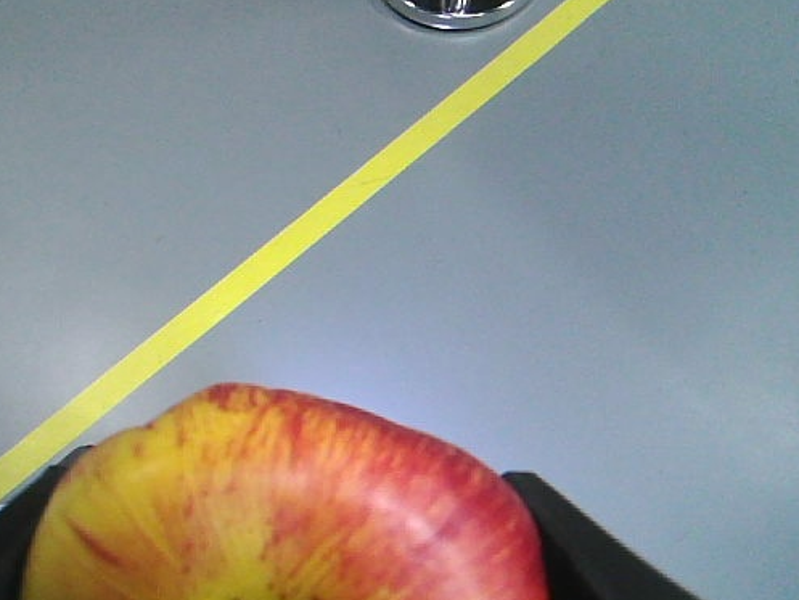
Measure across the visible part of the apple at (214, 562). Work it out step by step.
Actual size ≈ 6.1 cm
Endpoints: (26, 562), (540, 562)
Size in pixels = 540 − 26 = 514 px
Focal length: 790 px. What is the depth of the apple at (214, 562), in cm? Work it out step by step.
Depth = focal length × actual size / size in pixels = 790 × 6.1 / 514 = 9.4 cm
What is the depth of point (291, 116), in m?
1.423
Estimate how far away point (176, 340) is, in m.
1.260
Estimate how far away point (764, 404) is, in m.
1.123
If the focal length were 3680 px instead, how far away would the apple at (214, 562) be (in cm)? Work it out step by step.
Depth = focal length × actual size / size in pixels = 3680 × 6.1 / 514 = 43.7 cm
